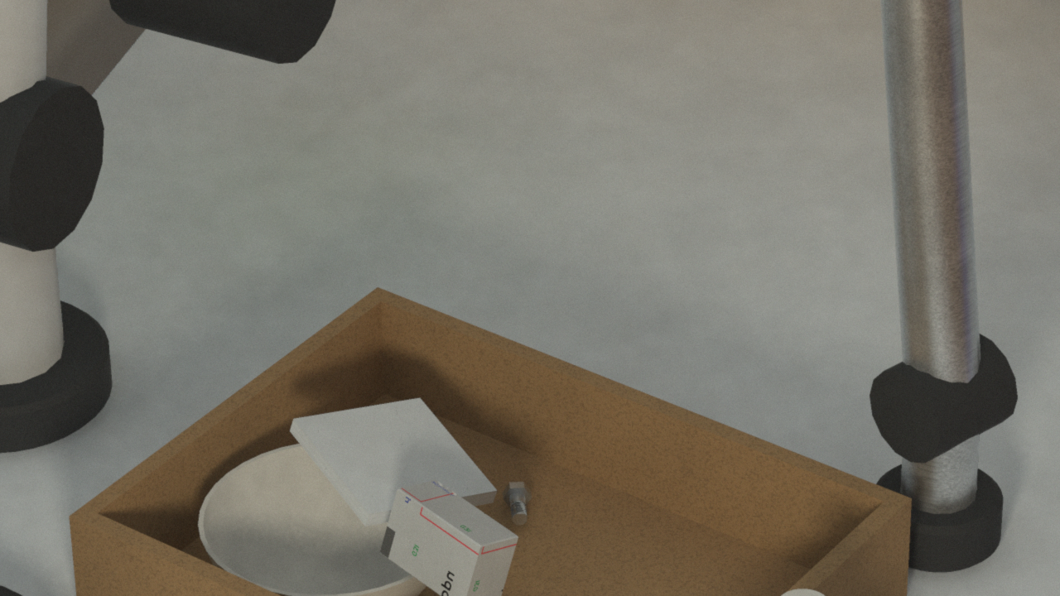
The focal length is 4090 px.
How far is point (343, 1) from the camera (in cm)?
309.0
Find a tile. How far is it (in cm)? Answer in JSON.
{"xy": [388, 455], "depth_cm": 246.5}
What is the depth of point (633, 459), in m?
2.54
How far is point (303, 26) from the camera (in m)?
2.63
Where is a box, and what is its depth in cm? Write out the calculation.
Pixel: (447, 542)
Edge pixels: (392, 506), (504, 583)
Size in the image = sqrt((504 - 392)^2 + (583 - 506)^2) = 136 px
True size ≈ 8.0 cm
Distance from the camera = focal length * true size / size in the image = 4090 * 8.0 / 136 = 240.6 cm
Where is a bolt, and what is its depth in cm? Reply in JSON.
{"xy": [517, 501], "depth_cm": 253.2}
